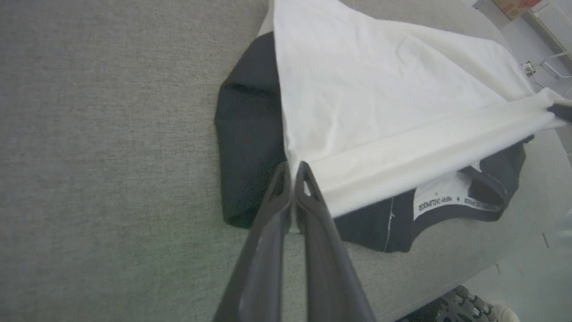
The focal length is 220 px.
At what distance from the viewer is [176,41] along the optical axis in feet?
0.464

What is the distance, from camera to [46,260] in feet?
0.303

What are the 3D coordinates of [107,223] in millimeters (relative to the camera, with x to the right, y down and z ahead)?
(-86, 34, 104)

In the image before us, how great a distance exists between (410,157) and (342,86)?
77 mm

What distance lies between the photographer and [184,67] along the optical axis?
0.138 metres

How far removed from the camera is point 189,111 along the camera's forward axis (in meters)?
0.132

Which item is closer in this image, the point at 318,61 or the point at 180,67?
the point at 180,67

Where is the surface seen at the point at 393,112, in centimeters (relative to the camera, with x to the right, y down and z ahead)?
(9.4, -3.5, 18.8)

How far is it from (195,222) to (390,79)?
198mm

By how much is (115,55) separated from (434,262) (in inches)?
11.10

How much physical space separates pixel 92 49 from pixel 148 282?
0.132 meters

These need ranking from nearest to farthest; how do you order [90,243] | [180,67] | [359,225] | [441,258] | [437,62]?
1. [90,243]
2. [180,67]
3. [359,225]
4. [441,258]
5. [437,62]

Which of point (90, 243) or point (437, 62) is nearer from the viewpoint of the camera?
point (90, 243)

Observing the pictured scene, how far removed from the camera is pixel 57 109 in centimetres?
10.8

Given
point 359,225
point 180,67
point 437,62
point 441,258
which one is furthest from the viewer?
point 437,62

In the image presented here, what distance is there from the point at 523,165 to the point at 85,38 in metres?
0.473

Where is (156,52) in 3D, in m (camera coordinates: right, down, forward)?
(-0.080, -0.063, 0.134)

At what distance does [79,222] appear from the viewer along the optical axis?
0.100 metres

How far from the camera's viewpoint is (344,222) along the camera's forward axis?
16.1 centimetres

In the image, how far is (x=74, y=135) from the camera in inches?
4.24

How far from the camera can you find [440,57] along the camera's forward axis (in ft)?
0.772

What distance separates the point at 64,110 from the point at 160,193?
65 millimetres

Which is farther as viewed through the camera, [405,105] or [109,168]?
[405,105]
